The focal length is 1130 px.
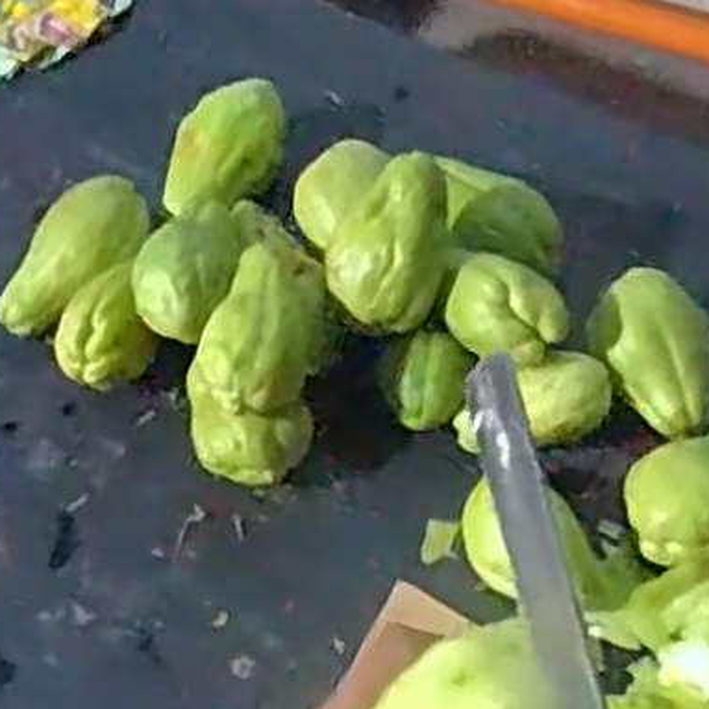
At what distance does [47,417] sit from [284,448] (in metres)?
0.185

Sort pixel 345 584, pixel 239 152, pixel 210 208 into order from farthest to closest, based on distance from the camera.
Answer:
1. pixel 239 152
2. pixel 210 208
3. pixel 345 584

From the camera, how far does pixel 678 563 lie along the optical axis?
0.687 metres

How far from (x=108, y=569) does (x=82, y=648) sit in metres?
0.055

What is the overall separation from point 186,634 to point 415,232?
0.954 feet

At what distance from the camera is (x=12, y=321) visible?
2.664 ft

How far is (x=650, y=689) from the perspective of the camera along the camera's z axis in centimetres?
66.0

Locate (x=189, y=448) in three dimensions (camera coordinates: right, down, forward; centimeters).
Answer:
(-10.9, 6.3, 75.6)

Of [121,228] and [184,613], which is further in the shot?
[121,228]

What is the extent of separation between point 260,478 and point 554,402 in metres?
0.200

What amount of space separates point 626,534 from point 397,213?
0.254 metres

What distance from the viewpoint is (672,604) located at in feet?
2.234

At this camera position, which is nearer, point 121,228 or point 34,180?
point 121,228

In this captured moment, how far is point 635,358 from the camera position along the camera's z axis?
75.1 cm

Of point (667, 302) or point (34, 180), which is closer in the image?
point (667, 302)

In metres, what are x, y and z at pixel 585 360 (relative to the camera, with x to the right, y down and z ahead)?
(0.153, 0.004, 0.747)

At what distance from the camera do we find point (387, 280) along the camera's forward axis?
0.724 m

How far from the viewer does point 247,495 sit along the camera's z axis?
751 millimetres

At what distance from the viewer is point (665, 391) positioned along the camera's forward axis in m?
0.743

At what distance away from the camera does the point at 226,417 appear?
2.325ft

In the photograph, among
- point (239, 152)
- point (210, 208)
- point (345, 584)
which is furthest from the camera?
point (239, 152)

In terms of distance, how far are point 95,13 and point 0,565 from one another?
1.794 ft

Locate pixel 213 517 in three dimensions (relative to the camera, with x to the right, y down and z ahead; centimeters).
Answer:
(-9.2, 10.7, 74.2)
